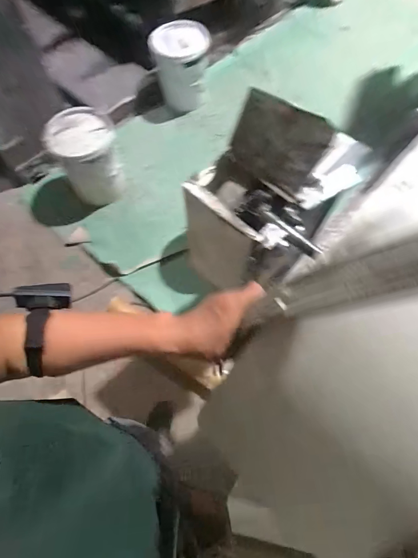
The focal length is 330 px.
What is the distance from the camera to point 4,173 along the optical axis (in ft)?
5.892

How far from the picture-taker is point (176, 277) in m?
1.592

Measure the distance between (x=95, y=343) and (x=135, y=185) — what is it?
4.740 feet

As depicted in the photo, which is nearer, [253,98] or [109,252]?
[253,98]

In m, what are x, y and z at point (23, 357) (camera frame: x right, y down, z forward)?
(-0.230, 0.097, 0.405)

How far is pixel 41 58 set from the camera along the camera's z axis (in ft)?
6.975

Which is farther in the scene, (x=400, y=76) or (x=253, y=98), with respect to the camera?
(x=400, y=76)

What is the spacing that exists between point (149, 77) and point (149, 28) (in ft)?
0.819

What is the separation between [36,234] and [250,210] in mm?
1401

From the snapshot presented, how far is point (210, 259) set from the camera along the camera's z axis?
1025mm

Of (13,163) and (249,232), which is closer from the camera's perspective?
(249,232)

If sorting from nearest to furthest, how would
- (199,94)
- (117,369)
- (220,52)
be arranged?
(117,369)
(199,94)
(220,52)

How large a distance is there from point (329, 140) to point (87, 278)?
1255mm

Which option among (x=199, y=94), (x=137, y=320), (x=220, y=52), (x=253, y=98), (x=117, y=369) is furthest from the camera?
(x=220, y=52)

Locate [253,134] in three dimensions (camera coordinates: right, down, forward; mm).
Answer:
(105, -342, 770)

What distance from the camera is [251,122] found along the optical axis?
752 millimetres

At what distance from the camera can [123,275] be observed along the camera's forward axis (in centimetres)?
160.3

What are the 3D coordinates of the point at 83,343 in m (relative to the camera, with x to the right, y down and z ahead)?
(-0.157, 0.081, 0.407)

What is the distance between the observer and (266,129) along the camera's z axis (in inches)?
29.73

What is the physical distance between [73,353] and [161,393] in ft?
3.329

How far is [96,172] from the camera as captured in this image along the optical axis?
1.541m

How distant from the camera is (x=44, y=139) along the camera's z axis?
4.830 feet

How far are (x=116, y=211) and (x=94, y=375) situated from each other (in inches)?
32.36
